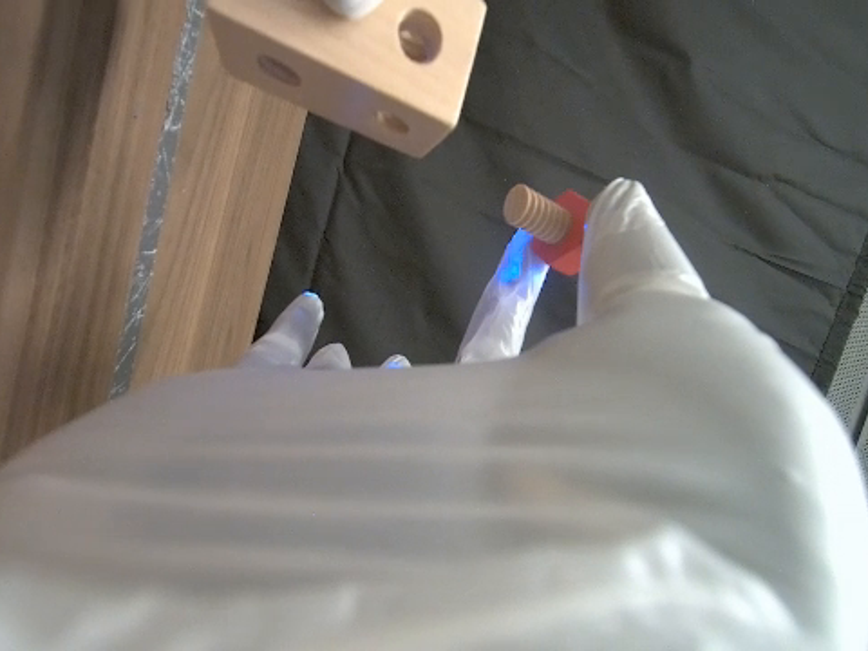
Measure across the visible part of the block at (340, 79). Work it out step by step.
Physical span ≈ 5.9 cm
Edges: (243, 79), (467, 79)
Span in the image = 467 - 243 = 224 px
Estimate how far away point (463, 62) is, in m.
0.099
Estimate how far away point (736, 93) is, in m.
0.545
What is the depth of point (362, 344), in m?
0.512
